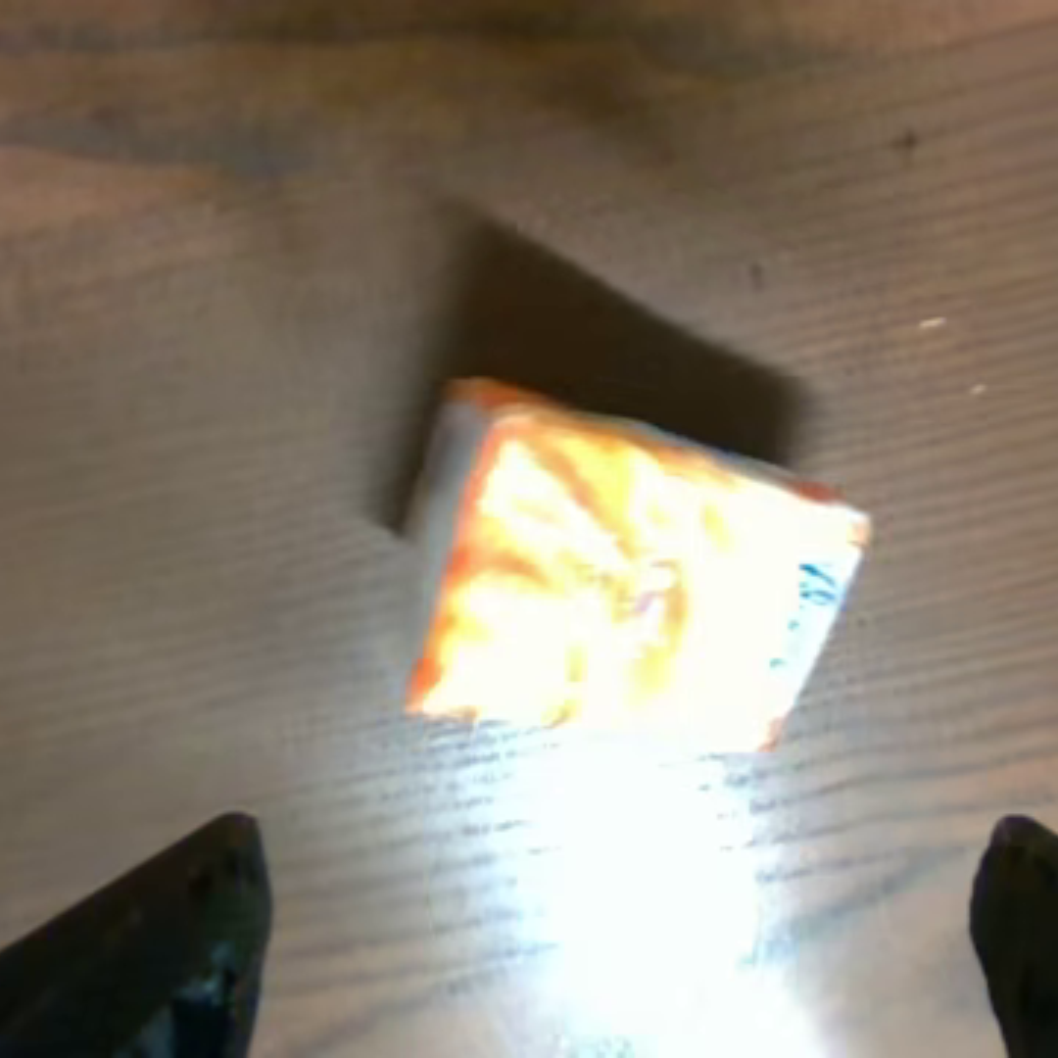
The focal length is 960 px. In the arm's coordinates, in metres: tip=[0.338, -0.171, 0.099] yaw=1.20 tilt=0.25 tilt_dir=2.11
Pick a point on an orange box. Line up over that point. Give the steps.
Orange box: at (642, 562)
Where the gripper would land: (547, 613)
Gap right in the image ≈ 0.016 m
Gap up in the image ≈ 0.008 m
Image right, in the arm's axes = (cos(yaw), sin(yaw)) = (cos(1.20), sin(1.20)) = (0.362, 0.932)
Image up, in the arm's axes = (-sin(yaw), cos(yaw)) = (-0.932, 0.362)
Move = gap right × image right + gap up × image up = 0.016 × (0.362, 0.932) + 0.008 × (-0.932, 0.362) = (-0.002, 0.018) m
Goal = tip + move = (0.338, -0.171) + (-0.002, 0.018) = (0.336, -0.153) m
Length of the move = √((-0.002)² + 0.018²) = 0.018 m
Lined up already (within 0.02 m)? 0.018 < 0.02, so yes
